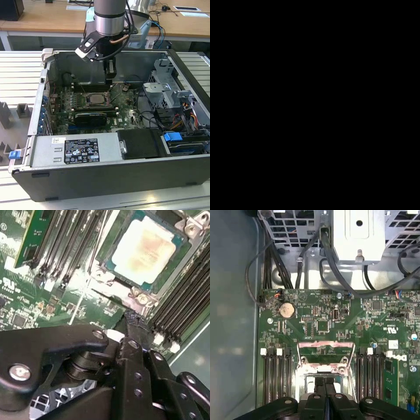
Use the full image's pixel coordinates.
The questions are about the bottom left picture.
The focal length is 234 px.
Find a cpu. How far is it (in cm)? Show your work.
Position in the image: (142, 248)
Opposite edges: (129, 279), (159, 225)
Apparent span = √((159 - 129)² + (279 - 225)²) = 62 px
Physical span ≈ 5.0 cm
Depth = focal length × physical span / apparent span = 234 × 5.0 / 62 = 18.9 cm
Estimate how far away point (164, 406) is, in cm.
9.4
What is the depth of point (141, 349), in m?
0.125
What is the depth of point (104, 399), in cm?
8.1
